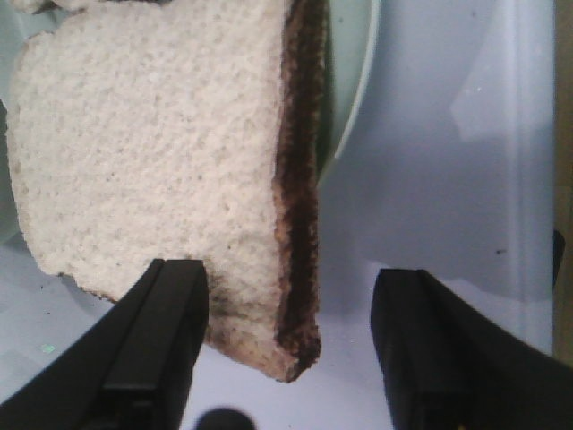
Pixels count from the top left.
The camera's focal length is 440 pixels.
**Question:** Say the depth of pixel (8, 340). Measure in cm. Tell me briefly.
**Answer:** It's about 40.7 cm away.

**Question:** For this image, is the camera closer to pixel (56, 270) or not, when compared with pixel (520, 242)?
**Answer:** no

**Question:** distance from pixel (56, 270) to pixel (89, 122)? Measure in cm. Tell me briefly.
**Answer:** Straight line: 6.3 cm.

**Question:** Please compute the straight-line distance between pixel (386, 324) and pixel (148, 213). Measure in cm. Tell me briefly.
**Answer:** It's about 8.2 cm.

**Question:** how far is it pixel (520, 242) to pixel (8, 340)
Measure in cm. Tell me briefly.
**Answer:** It comes to 44.7 cm.

